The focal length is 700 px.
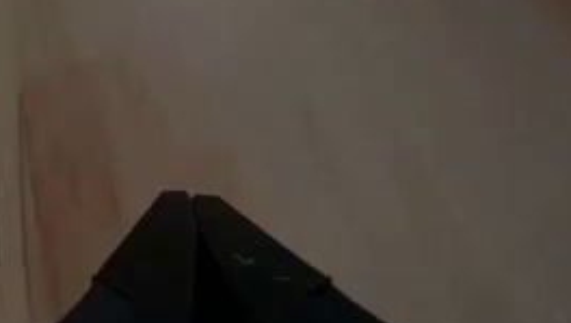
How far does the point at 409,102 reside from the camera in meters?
0.16

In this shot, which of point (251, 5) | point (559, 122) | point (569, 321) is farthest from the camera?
point (251, 5)

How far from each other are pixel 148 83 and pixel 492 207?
0.08 m

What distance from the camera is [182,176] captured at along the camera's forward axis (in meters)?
0.16

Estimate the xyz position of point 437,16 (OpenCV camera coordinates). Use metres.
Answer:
(0.035, -0.035, 0.176)

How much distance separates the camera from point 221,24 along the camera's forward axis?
7.21 inches

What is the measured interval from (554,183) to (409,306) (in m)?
0.04

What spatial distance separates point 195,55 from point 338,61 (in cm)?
3.6

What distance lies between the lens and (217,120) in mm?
165

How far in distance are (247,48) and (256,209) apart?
4.6cm

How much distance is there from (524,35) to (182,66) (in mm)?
79

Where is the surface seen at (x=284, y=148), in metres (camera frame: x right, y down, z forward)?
(-0.001, -0.003, 0.159)

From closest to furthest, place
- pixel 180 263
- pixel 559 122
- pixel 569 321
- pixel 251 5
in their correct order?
pixel 180 263
pixel 569 321
pixel 559 122
pixel 251 5

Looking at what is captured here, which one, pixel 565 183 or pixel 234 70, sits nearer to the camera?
pixel 565 183

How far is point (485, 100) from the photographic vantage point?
0.16 meters

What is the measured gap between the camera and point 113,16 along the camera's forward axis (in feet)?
0.62

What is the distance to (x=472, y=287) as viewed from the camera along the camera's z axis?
13.7 cm

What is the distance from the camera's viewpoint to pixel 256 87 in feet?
0.56

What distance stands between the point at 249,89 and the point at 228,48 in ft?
0.05

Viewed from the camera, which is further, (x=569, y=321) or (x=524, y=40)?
(x=524, y=40)

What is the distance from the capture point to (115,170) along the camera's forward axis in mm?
160

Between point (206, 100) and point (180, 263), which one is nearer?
point (180, 263)

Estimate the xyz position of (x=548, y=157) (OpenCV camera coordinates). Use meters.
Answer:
(0.050, -0.001, 0.151)
